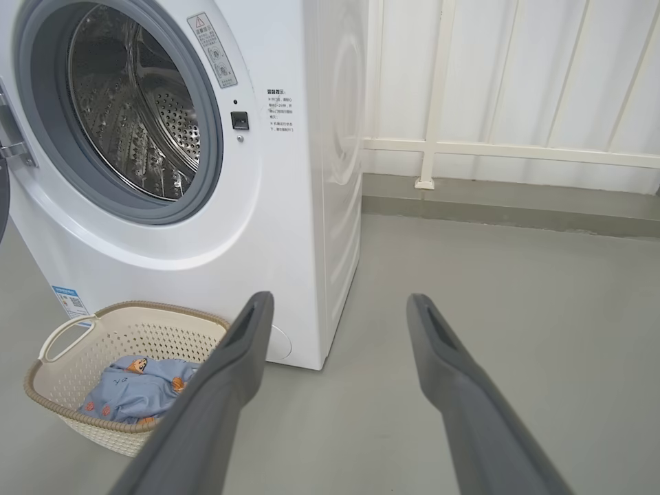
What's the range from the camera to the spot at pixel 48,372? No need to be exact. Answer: 51 cm
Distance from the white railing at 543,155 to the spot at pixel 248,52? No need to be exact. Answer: 109 cm
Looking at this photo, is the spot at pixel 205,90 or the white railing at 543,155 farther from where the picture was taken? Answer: the white railing at 543,155
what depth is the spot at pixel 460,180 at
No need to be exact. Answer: 131 cm
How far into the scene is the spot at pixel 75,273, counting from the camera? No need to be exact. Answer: 63 cm
